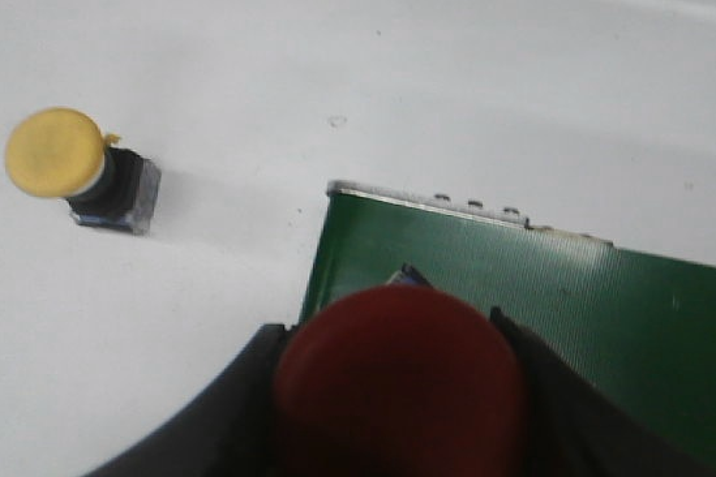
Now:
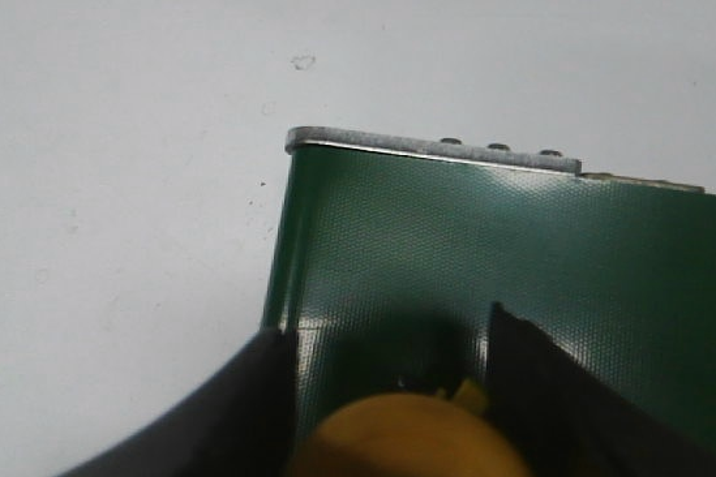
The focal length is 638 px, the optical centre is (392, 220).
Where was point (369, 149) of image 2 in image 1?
[385, 199]
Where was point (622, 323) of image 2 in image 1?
[551, 334]
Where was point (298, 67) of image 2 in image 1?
[333, 124]
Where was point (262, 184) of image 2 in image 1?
[300, 211]
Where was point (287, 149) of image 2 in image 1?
[327, 194]
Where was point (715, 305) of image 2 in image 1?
[616, 325]
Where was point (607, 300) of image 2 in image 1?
[542, 317]
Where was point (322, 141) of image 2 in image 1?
[352, 191]
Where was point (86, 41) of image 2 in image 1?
[171, 93]
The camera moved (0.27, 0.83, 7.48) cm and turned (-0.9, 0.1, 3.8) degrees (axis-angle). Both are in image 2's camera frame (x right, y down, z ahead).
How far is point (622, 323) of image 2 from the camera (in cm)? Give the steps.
In image 1: (551, 334)
Lens distortion: small
Corrected for the turn = (551, 334) rotated by (0.9, -0.1, -3.8) degrees = (556, 313)
Shift in x = 556 − 622 = -66 px
Pixels from centre = 556 − 392 = 164 px
Depth = (focal length × move right − pixels from centre × move ahead) / shift = (638 × 0.27 − 164 × 7.48) / (-66) = (172.26 − 1226.72) / (-66) = -1054.46 / (-66) = 16.0 cm
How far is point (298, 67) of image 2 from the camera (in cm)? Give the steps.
In image 1: (333, 124)
Lens distortion: small
Corrected for the turn = (333, 124) rotated by (0.9, -0.1, -3.8) degrees = (325, 118)
Shift in y = 118 − 67 = 51 px
Pixels from centre = 118 − 220 = -102 px
Depth = (focal length × move down − pixels from centre × move ahead) / shift = (638 × 0.83 − (-102) × 7.48) / 51 = (529.54 − (-762.96)) / 51 = 1292.5 / 51 = 25.3 cm
